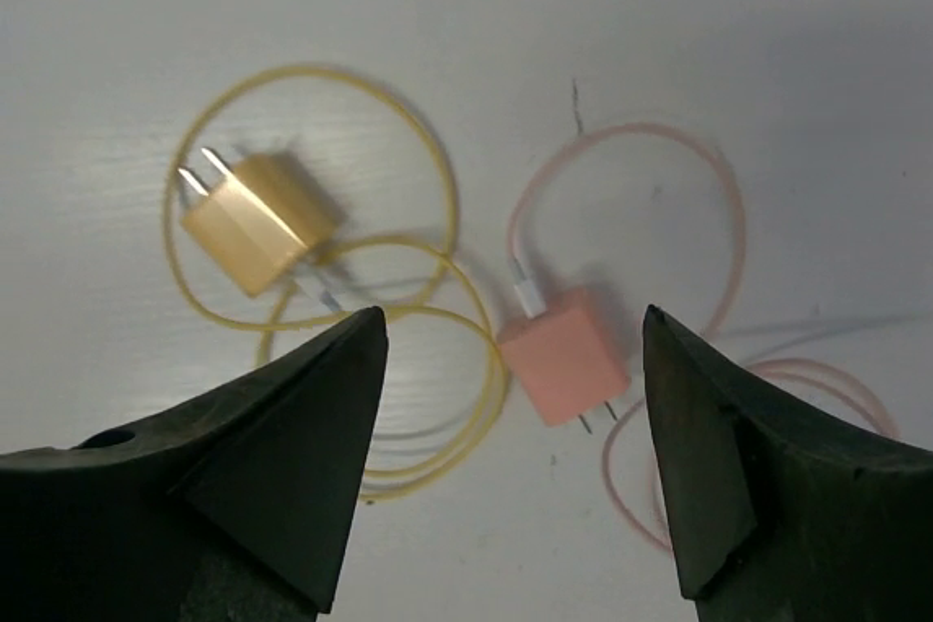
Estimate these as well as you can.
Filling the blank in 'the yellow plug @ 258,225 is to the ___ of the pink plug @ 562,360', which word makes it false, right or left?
right
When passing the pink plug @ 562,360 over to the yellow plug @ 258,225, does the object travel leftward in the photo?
yes
